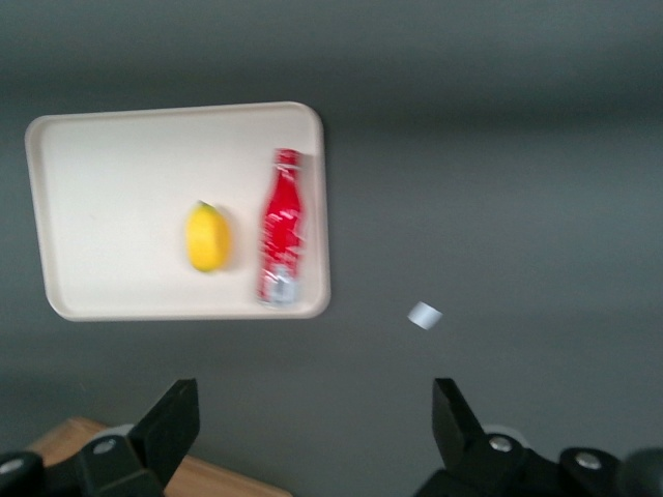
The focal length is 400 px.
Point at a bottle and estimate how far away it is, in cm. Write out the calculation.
Pixel: (279, 233)
Opposite edges: (278, 306), (287, 149)
Size in the image = √((287 − 278)² + (306 − 149)²) = 157 px
Actual size ≈ 19.7 cm
Distance = focal length × actual size / size in the image = 400 × 19.7 / 157 = 50.2 cm
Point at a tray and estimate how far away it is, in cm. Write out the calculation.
Pixel: (115, 154)
Opposite edges: (36, 225), (326, 208)
Size in the image = √((326 − 36)² + (225 − 208)²) = 290 px
Actual size ≈ 39.0 cm
Distance = focal length × actual size / size in the image = 400 × 39.0 / 290 = 53.8 cm
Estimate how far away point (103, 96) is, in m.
0.502
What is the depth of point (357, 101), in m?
0.489
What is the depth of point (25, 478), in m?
0.088
